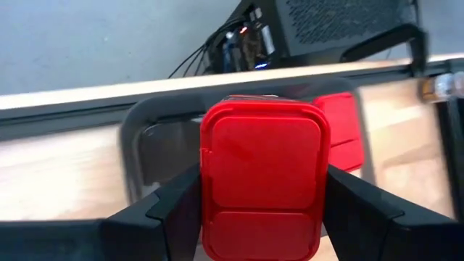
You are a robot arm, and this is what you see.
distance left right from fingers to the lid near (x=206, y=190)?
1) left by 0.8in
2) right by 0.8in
1
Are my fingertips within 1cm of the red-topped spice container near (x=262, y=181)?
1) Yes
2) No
2
